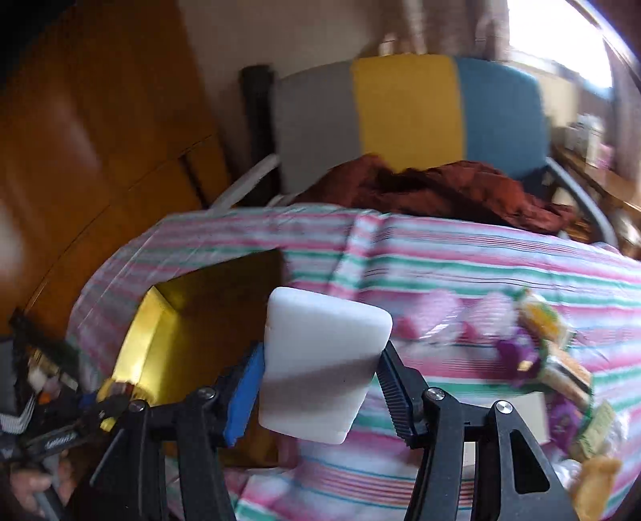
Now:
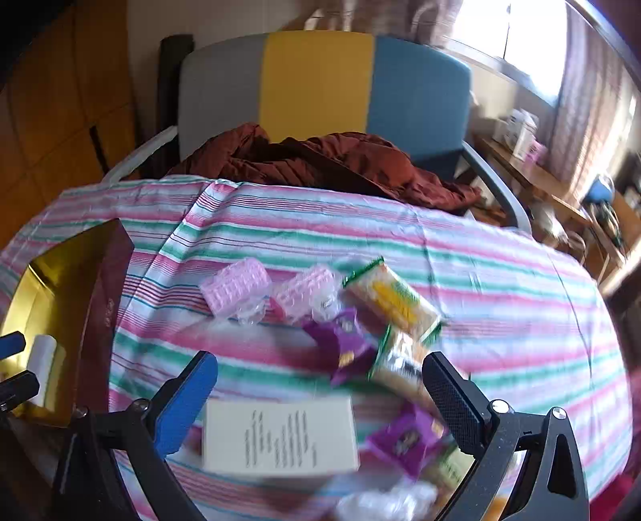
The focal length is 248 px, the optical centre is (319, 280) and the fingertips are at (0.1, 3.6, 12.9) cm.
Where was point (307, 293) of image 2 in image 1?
[497, 317]
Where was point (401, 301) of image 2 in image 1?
[547, 318]
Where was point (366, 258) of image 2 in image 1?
[514, 284]
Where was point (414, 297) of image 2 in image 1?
[554, 315]
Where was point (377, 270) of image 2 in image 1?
[526, 294]
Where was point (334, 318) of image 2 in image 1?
[513, 335]
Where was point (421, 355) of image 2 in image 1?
[566, 360]
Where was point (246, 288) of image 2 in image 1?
[444, 315]
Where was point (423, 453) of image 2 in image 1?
[572, 433]
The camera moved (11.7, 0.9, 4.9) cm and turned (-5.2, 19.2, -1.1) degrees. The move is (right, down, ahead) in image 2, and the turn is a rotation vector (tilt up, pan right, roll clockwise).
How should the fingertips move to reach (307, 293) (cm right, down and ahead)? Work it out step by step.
Match in image 1: (497, 317)
Lens distortion: too large to triangulate
Depth by eye ≈ 22.9 cm
Right of the camera = (x − centre x) × depth / focal length = (307 − 319) × 22.9 / 248 = -1.1 cm
Down from the camera = (y − centre y) × depth / focal length = (293 − 280) × 22.9 / 248 = 1.2 cm
Offset = (right, down, depth) − fingertips = (-1.1, 1.2, 22.9) − (0.1, 3.6, 12.9) = (-1.2, -2.4, 10.0) cm
Between the fingers? no
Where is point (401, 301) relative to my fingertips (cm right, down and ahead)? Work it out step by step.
Match in image 1: (547, 318)
Lens distortion: too large to triangulate
Depth by eye ≈ 24.0 cm
Right of the camera ≈ 8.3 cm
Down from the camera ≈ 2.2 cm
Offset = (right, down, depth) − fingertips = (8.3, 2.2, 24.0) − (0.1, 3.6, 12.9) = (8.2, -1.4, 11.1) cm
Between the fingers? no
